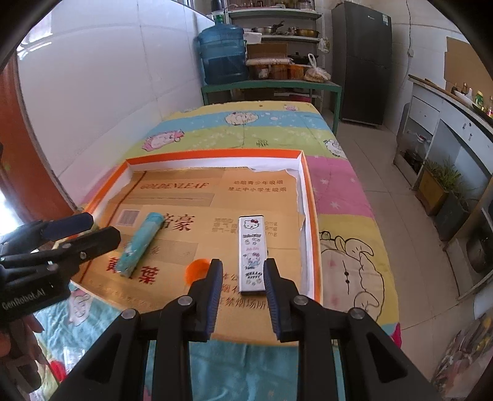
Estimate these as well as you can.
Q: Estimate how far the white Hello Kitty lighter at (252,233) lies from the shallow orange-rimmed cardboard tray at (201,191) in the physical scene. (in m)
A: 0.105 m
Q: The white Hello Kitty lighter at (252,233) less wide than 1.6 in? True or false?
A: True
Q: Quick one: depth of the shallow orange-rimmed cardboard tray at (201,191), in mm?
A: 245 mm
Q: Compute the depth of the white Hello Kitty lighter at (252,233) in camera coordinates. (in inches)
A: 7.0 in
